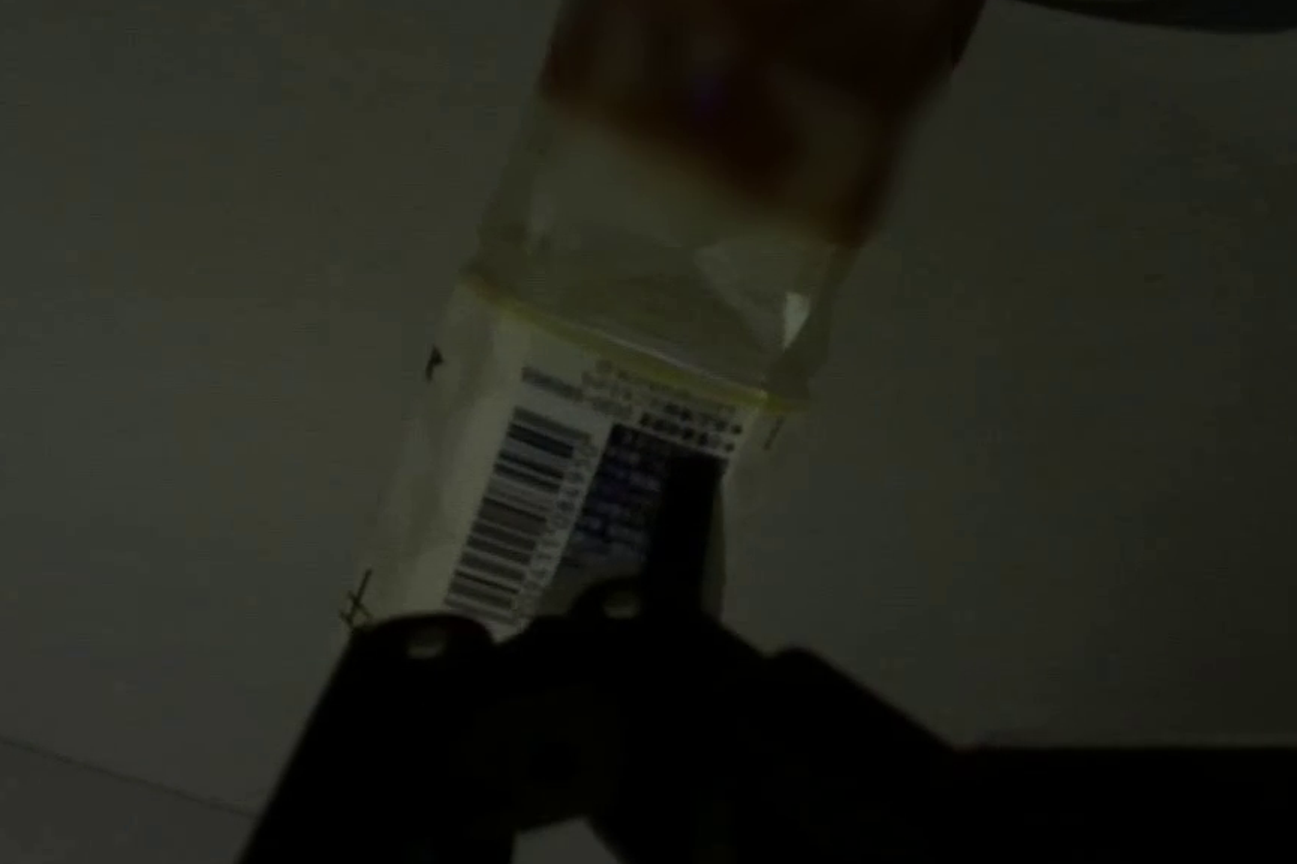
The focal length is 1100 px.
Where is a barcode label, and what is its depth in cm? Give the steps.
Location: (526, 506)
Opposite edges: (479, 505), (561, 535)
Size in the image = √((561 − 479)² + (535 − 505)²) = 87 px
Actual size ≈ 1.3 cm
Distance from the camera = focal length × actual size / size in the image = 1100 × 1.3 / 87 = 16.4 cm
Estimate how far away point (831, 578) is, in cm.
39.8
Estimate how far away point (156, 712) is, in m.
0.375
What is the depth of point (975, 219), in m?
0.370
